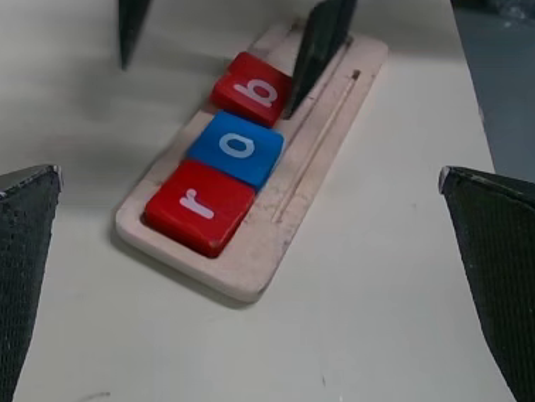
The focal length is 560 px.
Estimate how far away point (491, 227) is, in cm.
8.7
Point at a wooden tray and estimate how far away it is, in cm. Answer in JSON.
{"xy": [239, 273], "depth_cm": 19.3}
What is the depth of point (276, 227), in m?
0.208
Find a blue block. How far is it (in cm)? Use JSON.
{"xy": [244, 149], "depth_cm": 22.5}
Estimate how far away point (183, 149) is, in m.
0.230
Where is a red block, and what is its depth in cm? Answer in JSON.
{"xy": [198, 207], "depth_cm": 20.4}
